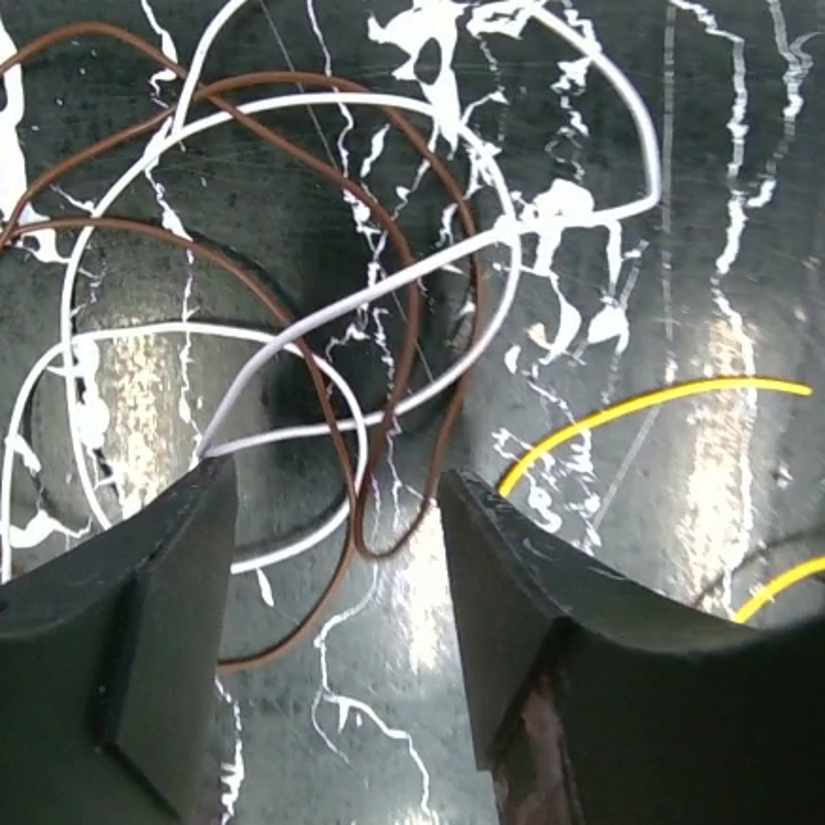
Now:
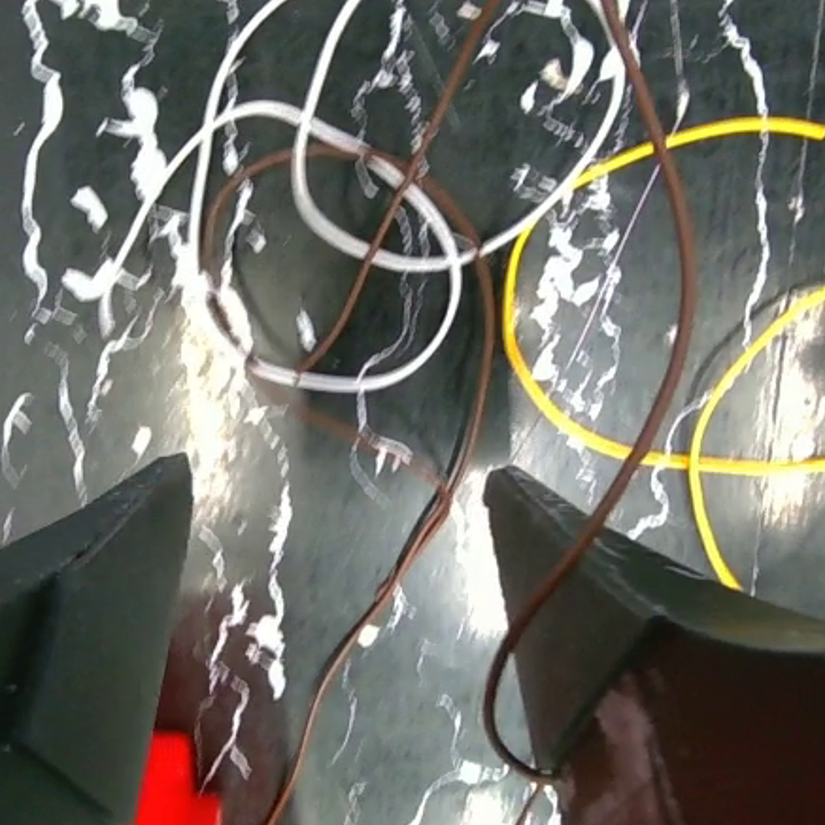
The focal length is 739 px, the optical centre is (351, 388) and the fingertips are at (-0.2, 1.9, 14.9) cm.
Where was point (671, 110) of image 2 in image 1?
[660, 368]
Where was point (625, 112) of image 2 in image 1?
[613, 372]
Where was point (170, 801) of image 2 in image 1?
out of view
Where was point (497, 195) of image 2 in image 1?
[475, 454]
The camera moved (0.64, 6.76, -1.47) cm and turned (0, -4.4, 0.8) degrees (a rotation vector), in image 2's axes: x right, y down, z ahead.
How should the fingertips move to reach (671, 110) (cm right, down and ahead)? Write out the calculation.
In image 1: (660, 368)
Lens distortion: small
Corrected for the turn = (660, 368) rotated by (0, 4.4, -0.8) degrees = (729, 362)
Shift in y = 362 - 110 = 252 px
Pixels from centre = 362 - 388 = -26 px
Depth = (focal length * move down - pixels from centre * move ahead) / shift = (739 * 6.76 - (-26) * (-1.47)) / 252 = (4995.64 - 38.22) / 252 = 4957.42 / 252 = 19.7 cm
Right of the camera = (x - centre x) * depth / focal length = (671 - 351) * 19.7 / 739 = 8.5 cm
Down from the camera = (y - centre y) * depth / focal length = (110 - 388) * 19.7 / 739 = -7.4 cm
From the fingertips = (right, down, depth) - fingertips = (8.5, -7.4, 19.7) - (-0.2, 1.9, 14.9) = (8.7, -9.3, 4.8) cm
Between the fingers? no
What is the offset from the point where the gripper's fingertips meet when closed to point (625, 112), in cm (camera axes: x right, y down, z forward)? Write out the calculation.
In image 1: (613, 372)
Lens distortion: small
Corrected for the turn = (613, 372) rotated by (0, 4.4, -0.8) degrees = (679, 367)
Shift in y = 367 - 112 = 255 px
Pixels from centre = 367 - 388 = -21 px
Depth = (focal length * move down - pixels from centre * move ahead) / shift = (739 * 6.76 - (-21) * (-1.47)) / 255 = (4995.64 - 30.87) / 255 = 4964.77 / 255 = 19.5 cm
Right of the camera = (x - centre x) * depth / focal length = (625 - 351) * 19.5 / 739 = 7.2 cm
Down from the camera = (y - centre y) * depth / focal length = (112 - 388) * 19.5 / 739 = -7.3 cm
From the fingertips = (right, down, depth) - fingertips = (7.2, -7.3, 19.5) - (-0.2, 1.9, 14.9) = (7.4, -9.2, 4.6) cm
Between the fingers? no
